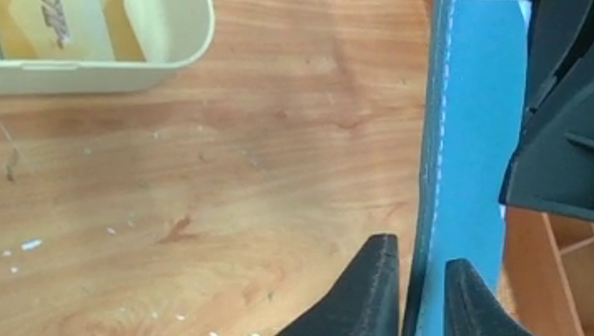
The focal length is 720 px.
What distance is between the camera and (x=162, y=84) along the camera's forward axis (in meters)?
0.411

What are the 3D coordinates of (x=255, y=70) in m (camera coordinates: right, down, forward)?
(-0.024, -0.061, 0.461)

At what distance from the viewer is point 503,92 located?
0.147 m

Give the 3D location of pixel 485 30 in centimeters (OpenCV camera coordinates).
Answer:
(3.7, -2.7, 13.8)

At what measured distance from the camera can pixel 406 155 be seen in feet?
1.777

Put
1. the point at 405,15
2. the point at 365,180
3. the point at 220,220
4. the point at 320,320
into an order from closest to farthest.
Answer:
1. the point at 320,320
2. the point at 220,220
3. the point at 365,180
4. the point at 405,15

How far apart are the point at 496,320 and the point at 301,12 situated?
1.406ft

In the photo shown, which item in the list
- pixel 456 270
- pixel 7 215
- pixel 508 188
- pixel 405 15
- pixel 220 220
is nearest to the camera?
pixel 456 270

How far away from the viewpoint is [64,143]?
1.186ft

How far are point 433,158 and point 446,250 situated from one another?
0.020 meters

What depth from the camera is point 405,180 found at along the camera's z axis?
53.2 centimetres

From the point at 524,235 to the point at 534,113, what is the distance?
39.9 centimetres

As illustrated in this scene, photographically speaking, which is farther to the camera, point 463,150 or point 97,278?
point 97,278

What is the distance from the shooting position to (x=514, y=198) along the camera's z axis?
0.183 metres

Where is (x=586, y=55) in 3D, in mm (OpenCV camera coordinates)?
(91, -35, 214)

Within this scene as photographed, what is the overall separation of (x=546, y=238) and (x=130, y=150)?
0.339 meters

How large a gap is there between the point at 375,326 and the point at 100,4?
31.9 cm

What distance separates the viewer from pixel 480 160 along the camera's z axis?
14.5 cm

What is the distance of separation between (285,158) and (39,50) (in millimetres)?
157

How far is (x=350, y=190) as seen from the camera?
488 mm

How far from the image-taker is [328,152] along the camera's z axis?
1.587ft

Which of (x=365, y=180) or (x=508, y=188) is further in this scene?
(x=365, y=180)

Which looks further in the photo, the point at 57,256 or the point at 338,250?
the point at 338,250
